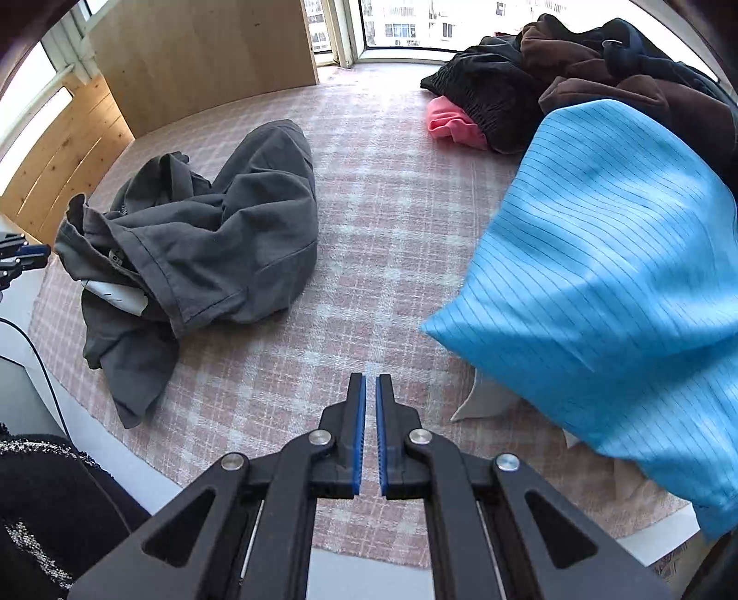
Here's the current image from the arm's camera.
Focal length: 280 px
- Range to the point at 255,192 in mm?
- 222 millimetres.
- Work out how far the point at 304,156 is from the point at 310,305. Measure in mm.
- 168 millimetres.
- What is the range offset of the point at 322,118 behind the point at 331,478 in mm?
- 256 millimetres.
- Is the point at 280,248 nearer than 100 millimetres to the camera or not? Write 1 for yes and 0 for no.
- 0
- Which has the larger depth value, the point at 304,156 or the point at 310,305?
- The point at 304,156.
